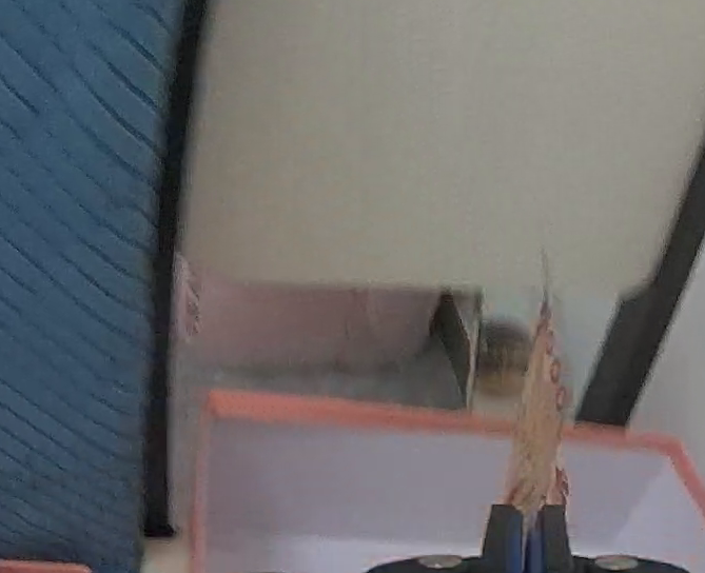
Give the range difference of the box at (360, 490) relative to pixel (69, 297). Answer in mm.

102 millimeters

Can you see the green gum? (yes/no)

no

